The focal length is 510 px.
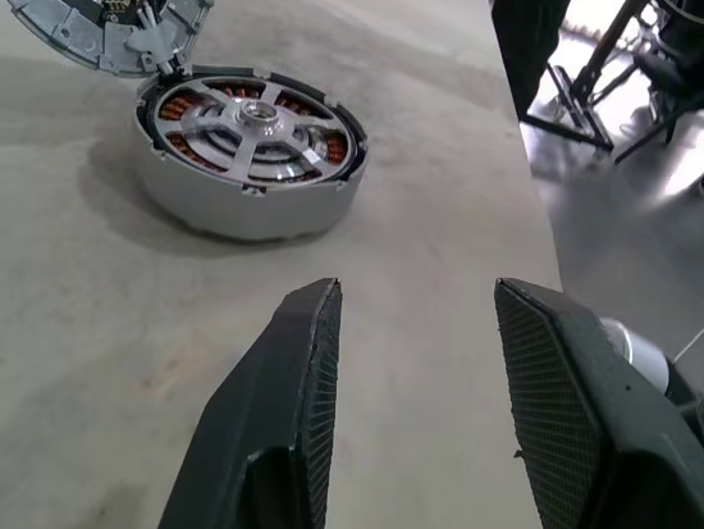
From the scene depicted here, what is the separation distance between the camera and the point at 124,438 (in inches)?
5.32

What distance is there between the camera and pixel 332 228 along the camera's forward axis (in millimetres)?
220

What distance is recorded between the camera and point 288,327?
0.271 ft

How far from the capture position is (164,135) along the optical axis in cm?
19.3

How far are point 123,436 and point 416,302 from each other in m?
0.113

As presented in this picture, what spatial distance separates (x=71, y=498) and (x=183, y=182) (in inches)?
4.22

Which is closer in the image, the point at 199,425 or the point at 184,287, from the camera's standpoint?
the point at 199,425

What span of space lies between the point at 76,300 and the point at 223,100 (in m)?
0.105

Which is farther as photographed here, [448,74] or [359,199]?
[448,74]

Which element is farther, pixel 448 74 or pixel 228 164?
pixel 448 74

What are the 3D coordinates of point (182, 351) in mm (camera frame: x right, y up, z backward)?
(-52, -27, -157)

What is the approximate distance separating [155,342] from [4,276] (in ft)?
0.175

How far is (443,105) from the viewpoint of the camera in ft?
1.154

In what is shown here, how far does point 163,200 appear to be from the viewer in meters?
0.195

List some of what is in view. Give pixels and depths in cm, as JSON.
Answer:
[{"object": "spoked rotor", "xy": [256, 121], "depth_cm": 21.4}]

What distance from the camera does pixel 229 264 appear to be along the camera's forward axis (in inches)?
7.44

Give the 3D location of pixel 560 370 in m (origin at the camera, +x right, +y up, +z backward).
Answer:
(0.030, -0.016, -0.072)

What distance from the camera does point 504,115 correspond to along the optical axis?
1.222 ft
